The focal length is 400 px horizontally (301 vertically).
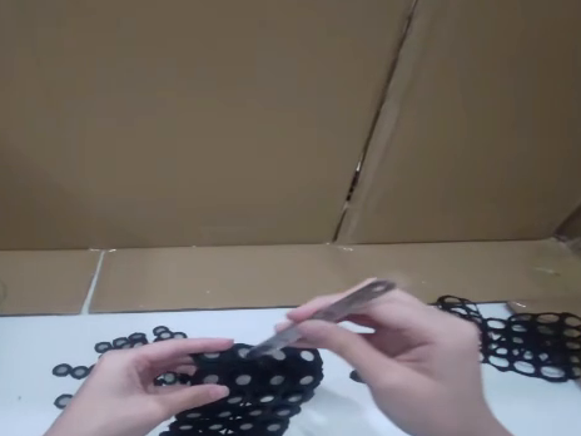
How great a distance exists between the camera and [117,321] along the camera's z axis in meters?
0.407

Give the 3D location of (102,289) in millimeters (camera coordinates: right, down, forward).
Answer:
(-235, 112, 462)

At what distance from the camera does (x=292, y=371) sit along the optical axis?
256 millimetres

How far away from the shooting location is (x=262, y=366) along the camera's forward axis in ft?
0.810

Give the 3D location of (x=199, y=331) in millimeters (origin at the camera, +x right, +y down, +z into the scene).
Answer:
(-97, 161, 408)

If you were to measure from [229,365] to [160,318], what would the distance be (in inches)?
8.78

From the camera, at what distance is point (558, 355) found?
432 millimetres

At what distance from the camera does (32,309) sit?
1.344ft

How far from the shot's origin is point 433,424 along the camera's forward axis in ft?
0.509

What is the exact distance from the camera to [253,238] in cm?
60.5

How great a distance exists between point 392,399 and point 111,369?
0.149 metres

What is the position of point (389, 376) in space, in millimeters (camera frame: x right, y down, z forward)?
(44, 89, 164)

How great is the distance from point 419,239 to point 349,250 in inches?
4.45

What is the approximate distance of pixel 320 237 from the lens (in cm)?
62.8

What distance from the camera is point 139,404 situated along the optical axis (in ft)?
0.574

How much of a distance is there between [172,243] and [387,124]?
333 millimetres
